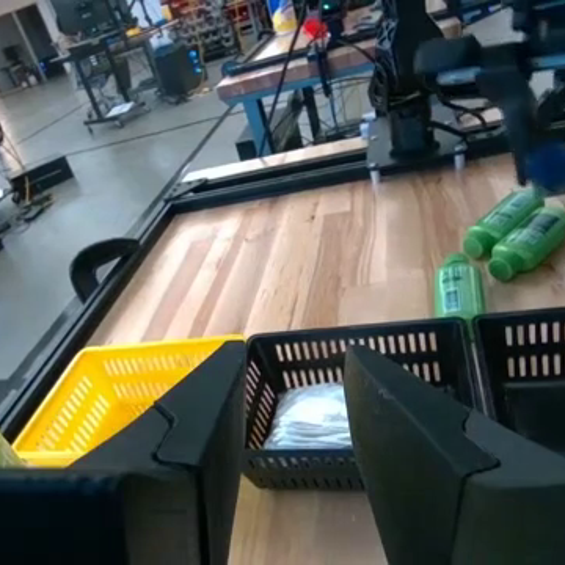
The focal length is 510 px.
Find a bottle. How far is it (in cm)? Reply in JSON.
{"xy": [523, 250], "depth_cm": 43.1}
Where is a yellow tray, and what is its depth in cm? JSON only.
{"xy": [118, 377], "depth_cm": 42.8}
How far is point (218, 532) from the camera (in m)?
0.072
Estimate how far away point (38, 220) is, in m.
3.998
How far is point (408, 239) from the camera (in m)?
0.542
